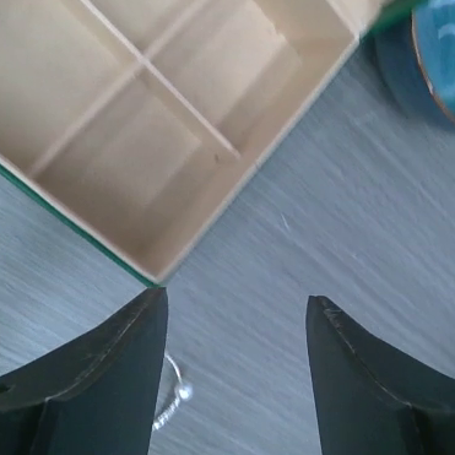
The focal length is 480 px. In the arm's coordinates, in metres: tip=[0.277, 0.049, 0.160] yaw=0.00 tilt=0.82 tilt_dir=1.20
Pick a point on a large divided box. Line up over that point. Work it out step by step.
Large divided box: pixel (196, 91)
Spot straight below the gripper: (170, 260)
Gap right in the picture ≈ 0.028 m
Gap up in the picture ≈ 0.089 m
Picture right, in the arm's axes = (cos(yaw), sin(yaw)) = (cos(0.00), sin(0.00)) = (1.000, 0.000)
Picture up, in the arm's axes = (-sin(yaw), cos(yaw)) = (0.000, 1.000)
Move = gap right × picture right + gap up × picture up = 0.028 × (1.000, 0.000) + 0.089 × (0.000, 1.000) = (0.028, 0.089) m
Target = tip + move = (0.277, 0.049) + (0.028, 0.089) = (0.305, 0.138) m
Distance to move = √(0.028² + 0.089²) = 0.093 m
Lined up to begin with (within 0.02 m)? 0.093 ≥ 0.02, so no
